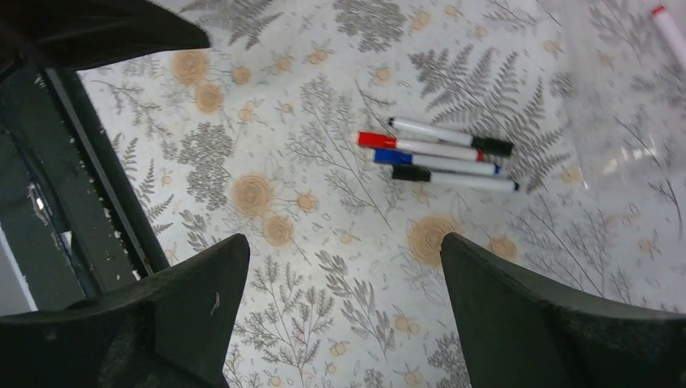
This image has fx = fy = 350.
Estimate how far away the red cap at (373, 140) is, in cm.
30.3
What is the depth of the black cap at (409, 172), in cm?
29.5
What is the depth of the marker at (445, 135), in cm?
28.7
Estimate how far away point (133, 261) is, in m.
0.350
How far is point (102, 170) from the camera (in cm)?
35.9
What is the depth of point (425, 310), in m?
0.300
